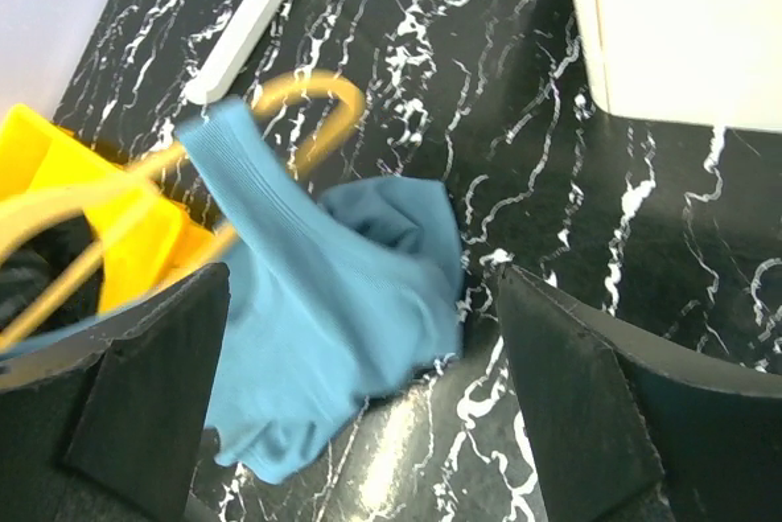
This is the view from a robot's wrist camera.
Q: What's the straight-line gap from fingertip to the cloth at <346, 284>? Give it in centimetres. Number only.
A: 18.6
